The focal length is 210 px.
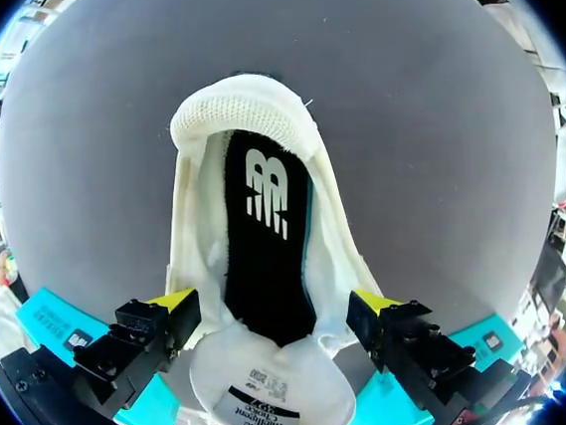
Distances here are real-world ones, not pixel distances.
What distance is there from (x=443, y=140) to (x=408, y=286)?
0.557 feet

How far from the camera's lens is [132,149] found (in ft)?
0.535

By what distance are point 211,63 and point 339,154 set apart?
5.53 inches

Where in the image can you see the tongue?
(266, 392)

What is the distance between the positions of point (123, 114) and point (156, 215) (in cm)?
11.4

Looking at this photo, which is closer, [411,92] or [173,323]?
[173,323]

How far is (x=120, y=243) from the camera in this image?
0.191 m

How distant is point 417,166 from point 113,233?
0.337 metres

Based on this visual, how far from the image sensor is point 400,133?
163 millimetres

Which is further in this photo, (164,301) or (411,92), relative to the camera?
(411,92)

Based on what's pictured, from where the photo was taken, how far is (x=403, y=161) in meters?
0.171

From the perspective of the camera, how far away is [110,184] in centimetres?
17.2

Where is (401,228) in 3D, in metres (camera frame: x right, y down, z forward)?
(0.120, 0.016, 0.189)

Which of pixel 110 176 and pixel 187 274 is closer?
pixel 187 274

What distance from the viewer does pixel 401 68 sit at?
144 millimetres

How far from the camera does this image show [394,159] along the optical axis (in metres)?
0.170

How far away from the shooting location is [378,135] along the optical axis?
164mm

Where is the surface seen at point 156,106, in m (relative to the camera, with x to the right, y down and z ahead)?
(-0.117, -0.099, 0.153)
